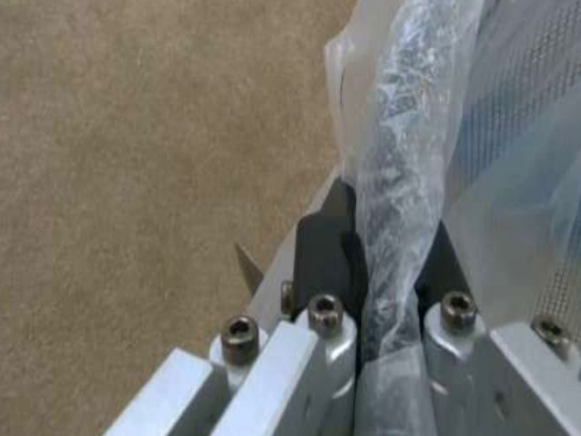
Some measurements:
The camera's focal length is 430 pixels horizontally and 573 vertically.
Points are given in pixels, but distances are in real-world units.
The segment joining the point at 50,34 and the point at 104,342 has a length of 274 millimetres.
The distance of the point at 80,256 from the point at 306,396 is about 412 millimetres.
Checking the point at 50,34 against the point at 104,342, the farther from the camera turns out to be the point at 50,34.
